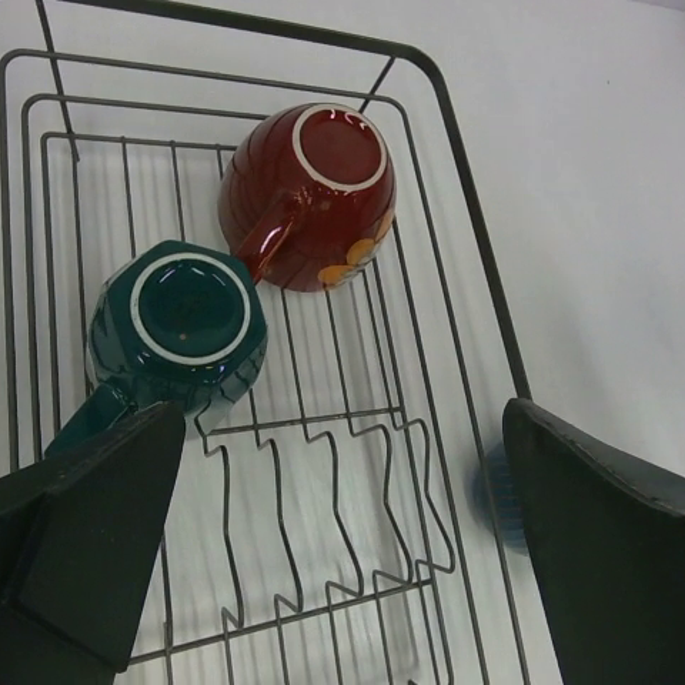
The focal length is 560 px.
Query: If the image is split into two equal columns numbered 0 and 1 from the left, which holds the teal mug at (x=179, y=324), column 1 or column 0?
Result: column 0
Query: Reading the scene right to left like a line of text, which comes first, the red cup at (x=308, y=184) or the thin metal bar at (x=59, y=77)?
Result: the red cup
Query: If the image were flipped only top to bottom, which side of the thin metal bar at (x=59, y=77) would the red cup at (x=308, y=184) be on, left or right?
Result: right
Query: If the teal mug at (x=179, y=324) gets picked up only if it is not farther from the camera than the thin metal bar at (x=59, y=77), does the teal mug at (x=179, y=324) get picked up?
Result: yes
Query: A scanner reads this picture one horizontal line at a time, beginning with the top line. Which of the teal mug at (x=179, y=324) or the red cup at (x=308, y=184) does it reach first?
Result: the red cup
